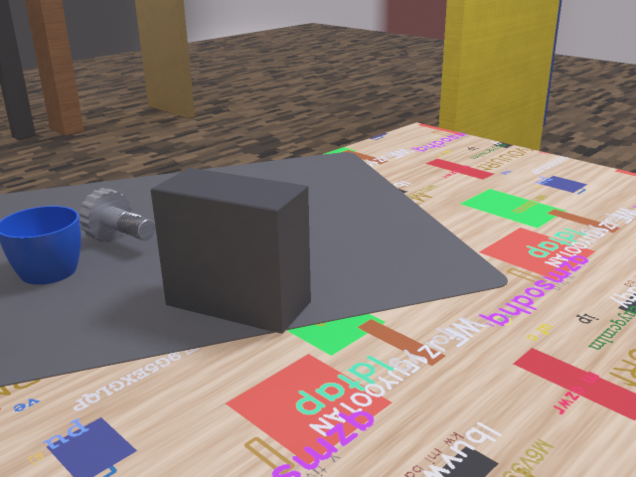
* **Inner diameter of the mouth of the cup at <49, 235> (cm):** 4.8
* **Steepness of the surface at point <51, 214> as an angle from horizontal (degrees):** 88
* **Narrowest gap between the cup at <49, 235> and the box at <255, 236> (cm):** 7.5
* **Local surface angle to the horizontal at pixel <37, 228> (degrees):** 83
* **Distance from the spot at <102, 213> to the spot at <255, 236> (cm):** 17.3
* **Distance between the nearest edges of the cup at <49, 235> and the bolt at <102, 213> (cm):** 1.4
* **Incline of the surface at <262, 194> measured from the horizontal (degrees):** 0
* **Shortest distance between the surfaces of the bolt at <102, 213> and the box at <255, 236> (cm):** 5.4
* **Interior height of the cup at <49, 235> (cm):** 2.9
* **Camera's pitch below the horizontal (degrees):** 26
